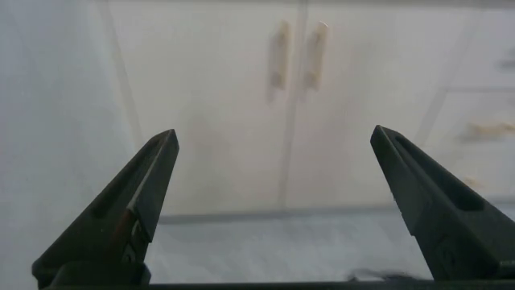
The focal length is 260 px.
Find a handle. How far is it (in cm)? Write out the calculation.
Pixel: (323, 28)
Edges: (313, 87), (322, 23)
Size in the image = √((322 − 313)² + (87 − 23)²) = 65 px
Real size ≈ 15.2 cm
Distance = focal length × real size / size in the image = 260 × 15.2 / 65 = 60.8 cm
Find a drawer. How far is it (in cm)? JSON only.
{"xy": [475, 123], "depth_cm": 81.3}
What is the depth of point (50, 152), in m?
0.444
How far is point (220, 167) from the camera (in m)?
0.799
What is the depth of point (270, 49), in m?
0.613
